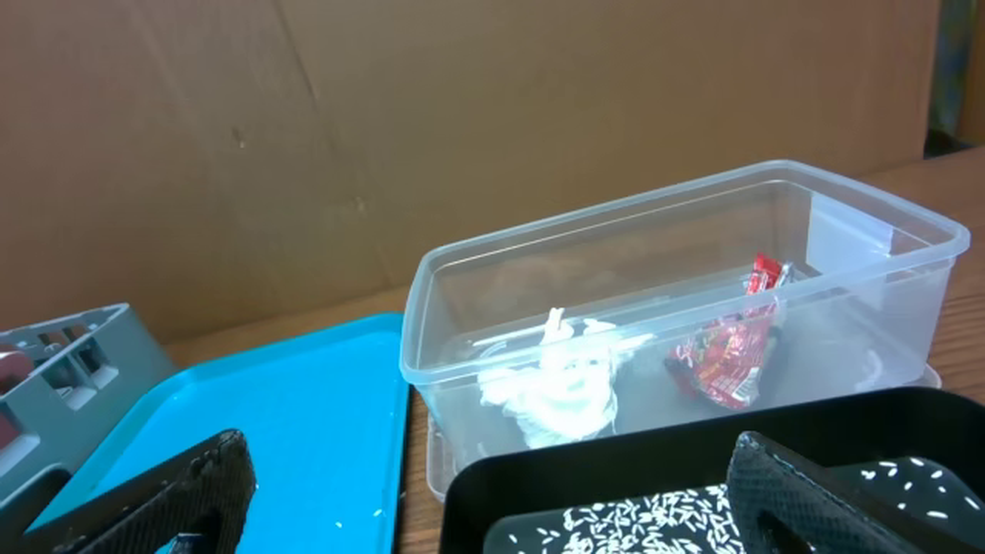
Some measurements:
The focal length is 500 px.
Work out how far left or right the red snack wrapper at <716, 362> is from the claw. Answer in meters.
right 0.131
How much further along its pointing direction must the tool tip go to reach the level of the red snack wrapper at <716, 362> (meters)?
0.169
